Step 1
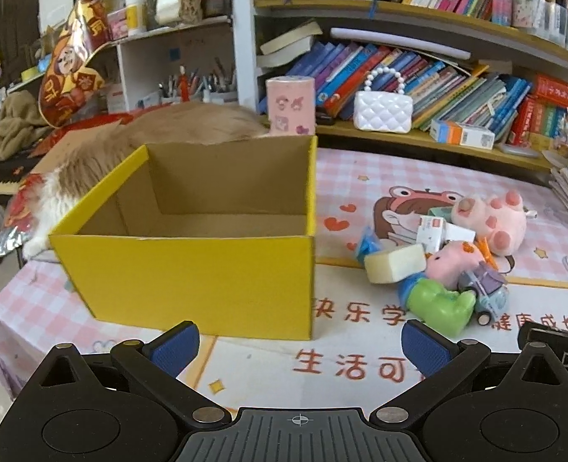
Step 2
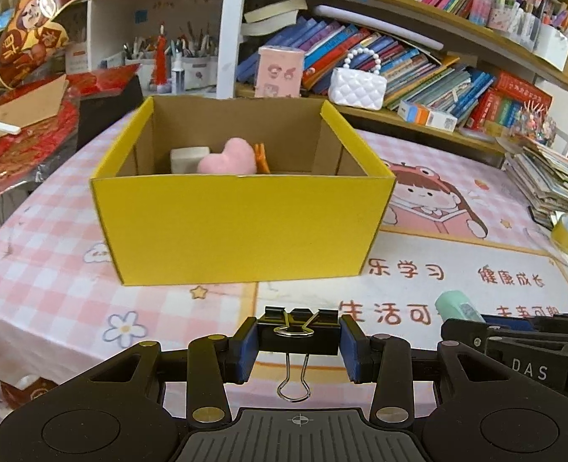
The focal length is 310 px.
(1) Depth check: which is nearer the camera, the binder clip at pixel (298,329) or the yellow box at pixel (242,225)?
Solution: binder clip
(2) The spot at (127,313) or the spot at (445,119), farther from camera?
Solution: spot at (445,119)
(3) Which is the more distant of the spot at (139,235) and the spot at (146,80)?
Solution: spot at (146,80)
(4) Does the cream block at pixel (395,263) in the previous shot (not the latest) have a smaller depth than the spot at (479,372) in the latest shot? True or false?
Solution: False
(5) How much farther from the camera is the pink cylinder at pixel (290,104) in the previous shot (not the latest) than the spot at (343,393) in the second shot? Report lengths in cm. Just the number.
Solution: 31.1
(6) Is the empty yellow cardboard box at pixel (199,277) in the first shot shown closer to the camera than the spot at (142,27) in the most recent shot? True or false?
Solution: True
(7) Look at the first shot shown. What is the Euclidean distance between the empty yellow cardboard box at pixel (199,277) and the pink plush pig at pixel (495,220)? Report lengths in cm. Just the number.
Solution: 34.9
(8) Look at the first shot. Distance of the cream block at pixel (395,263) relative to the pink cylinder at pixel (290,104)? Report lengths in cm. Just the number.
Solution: 36.5
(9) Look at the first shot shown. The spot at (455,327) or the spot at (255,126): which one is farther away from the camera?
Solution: spot at (255,126)
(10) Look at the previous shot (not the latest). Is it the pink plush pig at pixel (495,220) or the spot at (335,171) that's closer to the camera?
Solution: pink plush pig at pixel (495,220)
